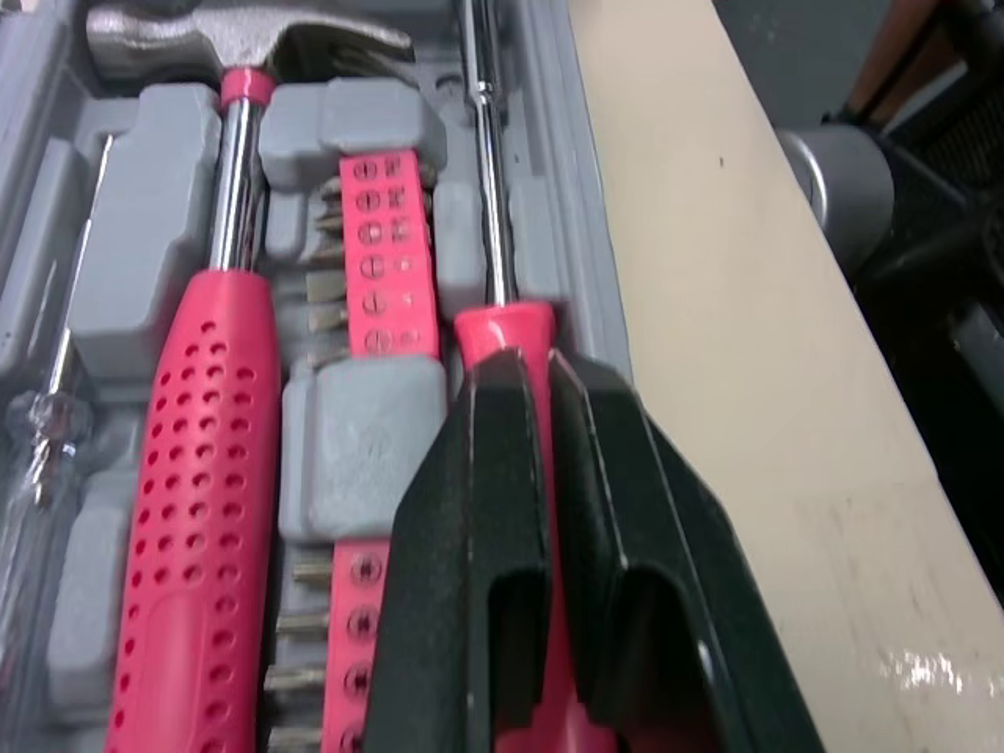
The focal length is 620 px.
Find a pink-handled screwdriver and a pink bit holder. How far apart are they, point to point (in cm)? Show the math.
Pink-handled screwdriver: pixel (488, 189), depth ≈ 12.1 cm
Pink bit holder: pixel (378, 236), depth ≈ 11.2 cm
Difference in the image plane ≈ 2.3 cm
Depth difference = 12.1 − 11.2 = 0.9 cm
Distance = √(difference in the image plane² + depth difference²) = √(2.3² + 0.9²) = 2.5 cm
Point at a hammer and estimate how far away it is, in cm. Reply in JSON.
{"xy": [214, 457], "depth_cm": 9.6}
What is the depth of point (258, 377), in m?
0.103
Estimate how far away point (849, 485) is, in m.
0.115
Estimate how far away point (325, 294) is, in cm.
11.7
